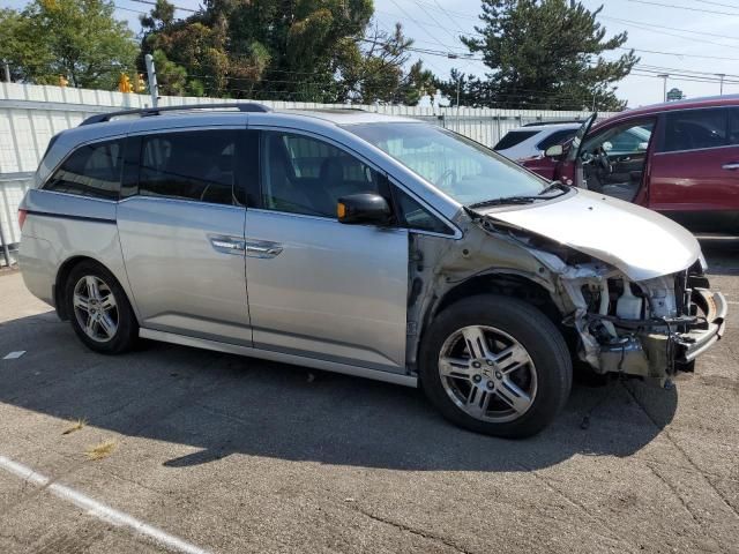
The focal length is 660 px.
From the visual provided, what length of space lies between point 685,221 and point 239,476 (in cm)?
594

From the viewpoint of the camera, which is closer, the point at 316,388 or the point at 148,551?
the point at 148,551

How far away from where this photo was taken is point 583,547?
2627 millimetres

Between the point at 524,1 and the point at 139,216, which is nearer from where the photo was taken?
the point at 139,216

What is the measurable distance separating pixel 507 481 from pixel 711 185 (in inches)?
211

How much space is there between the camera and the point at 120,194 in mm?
4855

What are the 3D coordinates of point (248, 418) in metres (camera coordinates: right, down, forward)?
(-0.73, 0.85, 3.98)

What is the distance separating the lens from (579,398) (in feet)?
13.0

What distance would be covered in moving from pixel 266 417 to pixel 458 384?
1.19 meters

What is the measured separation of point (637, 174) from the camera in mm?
7820

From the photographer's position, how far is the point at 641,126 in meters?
7.73

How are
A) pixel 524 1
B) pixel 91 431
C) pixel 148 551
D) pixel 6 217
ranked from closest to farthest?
pixel 148 551 < pixel 91 431 < pixel 6 217 < pixel 524 1

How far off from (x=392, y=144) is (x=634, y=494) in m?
2.37

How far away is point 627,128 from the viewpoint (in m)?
7.85

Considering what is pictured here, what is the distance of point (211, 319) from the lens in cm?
448

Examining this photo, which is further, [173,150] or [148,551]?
[173,150]

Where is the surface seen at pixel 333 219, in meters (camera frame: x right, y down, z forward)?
(-0.22, -0.34, 3.92)

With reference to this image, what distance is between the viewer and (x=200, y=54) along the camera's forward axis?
3188 centimetres

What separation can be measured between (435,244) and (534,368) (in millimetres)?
841

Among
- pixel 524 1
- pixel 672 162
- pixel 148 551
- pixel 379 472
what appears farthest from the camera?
pixel 524 1

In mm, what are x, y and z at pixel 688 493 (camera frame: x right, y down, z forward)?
(1432, 971, 2957)

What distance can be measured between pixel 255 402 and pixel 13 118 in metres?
6.83

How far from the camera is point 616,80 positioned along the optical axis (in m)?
45.4
